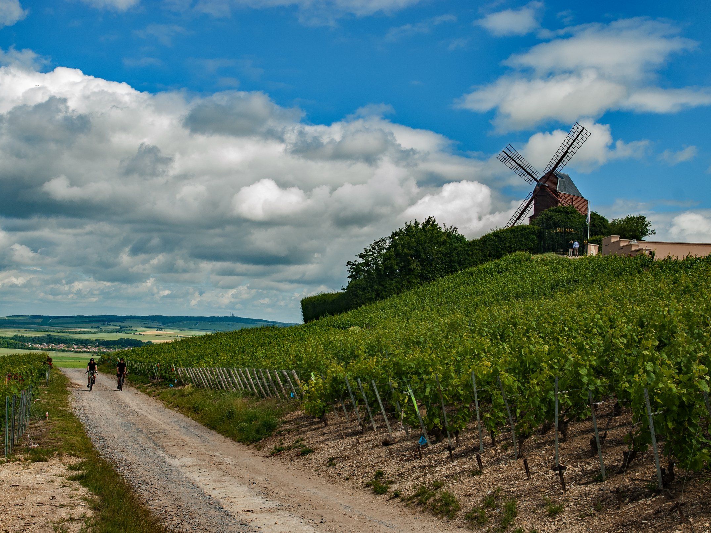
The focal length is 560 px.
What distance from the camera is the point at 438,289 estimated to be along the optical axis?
49.8m

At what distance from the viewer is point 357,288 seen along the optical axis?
58.7 m

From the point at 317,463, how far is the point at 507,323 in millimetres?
10369

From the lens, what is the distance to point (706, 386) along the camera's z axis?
7.00 m

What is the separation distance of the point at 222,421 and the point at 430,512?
39.2ft

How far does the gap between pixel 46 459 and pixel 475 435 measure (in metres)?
9.72

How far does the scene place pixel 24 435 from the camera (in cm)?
1607

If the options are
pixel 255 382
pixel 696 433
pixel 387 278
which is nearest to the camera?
pixel 696 433

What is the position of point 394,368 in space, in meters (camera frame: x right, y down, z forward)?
(1.07, 2.81, 15.54)

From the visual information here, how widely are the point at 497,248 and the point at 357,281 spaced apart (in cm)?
1529

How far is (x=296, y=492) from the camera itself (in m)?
11.4

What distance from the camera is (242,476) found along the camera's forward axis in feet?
41.5

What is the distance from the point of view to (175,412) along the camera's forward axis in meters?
24.9

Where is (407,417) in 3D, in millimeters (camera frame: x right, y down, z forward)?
(1174, 3416, 12789)

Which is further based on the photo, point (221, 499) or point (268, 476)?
point (268, 476)

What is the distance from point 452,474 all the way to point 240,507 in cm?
391

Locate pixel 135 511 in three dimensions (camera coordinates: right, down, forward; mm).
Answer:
(-3630, 4041, 9186)

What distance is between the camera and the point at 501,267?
52293 mm

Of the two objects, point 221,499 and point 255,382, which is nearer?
point 221,499

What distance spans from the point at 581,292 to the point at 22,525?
2640 cm

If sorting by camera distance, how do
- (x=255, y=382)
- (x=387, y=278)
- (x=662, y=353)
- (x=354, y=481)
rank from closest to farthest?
(x=662, y=353) < (x=354, y=481) < (x=255, y=382) < (x=387, y=278)

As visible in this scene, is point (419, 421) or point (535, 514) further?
point (419, 421)

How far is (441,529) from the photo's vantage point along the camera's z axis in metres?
8.76
